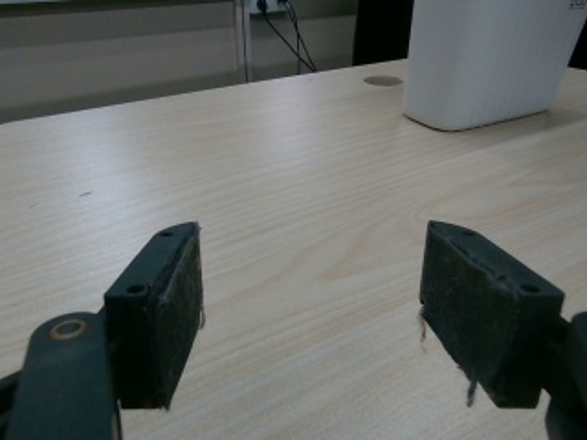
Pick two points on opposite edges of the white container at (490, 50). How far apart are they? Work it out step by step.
Real size ≈ 14.1 cm
Opposite edges: (408, 65), (565, 65)
Size in pixels = 565 − 408 = 157 px
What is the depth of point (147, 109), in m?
0.42
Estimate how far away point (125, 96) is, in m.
1.49
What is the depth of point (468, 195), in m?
0.26
